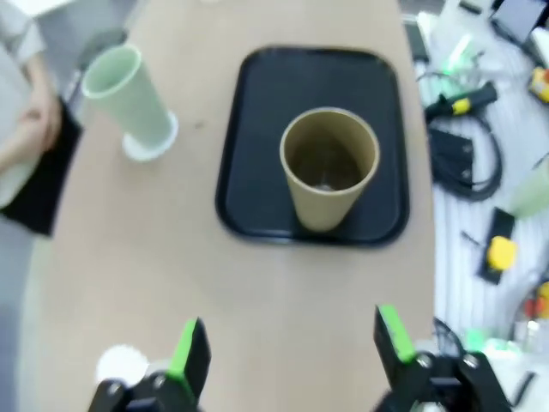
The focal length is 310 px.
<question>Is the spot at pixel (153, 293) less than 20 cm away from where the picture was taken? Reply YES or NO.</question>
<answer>NO</answer>
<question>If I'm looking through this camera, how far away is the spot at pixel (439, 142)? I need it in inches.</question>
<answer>That's 22.6 in.</answer>
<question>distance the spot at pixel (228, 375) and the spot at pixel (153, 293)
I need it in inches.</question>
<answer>The distance is about 5.9 in.</answer>
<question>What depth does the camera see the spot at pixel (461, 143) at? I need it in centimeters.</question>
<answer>57.0 cm.</answer>
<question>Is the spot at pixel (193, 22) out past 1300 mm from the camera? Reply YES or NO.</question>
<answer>NO</answer>
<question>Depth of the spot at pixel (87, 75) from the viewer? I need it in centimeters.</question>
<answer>Its depth is about 32.9 cm.</answer>
